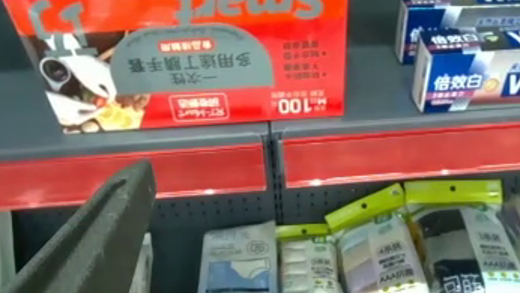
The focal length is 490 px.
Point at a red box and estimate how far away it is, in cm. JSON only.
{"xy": [182, 36], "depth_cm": 35.4}
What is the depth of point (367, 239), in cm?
79.4
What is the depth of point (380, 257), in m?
0.76
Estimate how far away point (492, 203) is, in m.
0.80
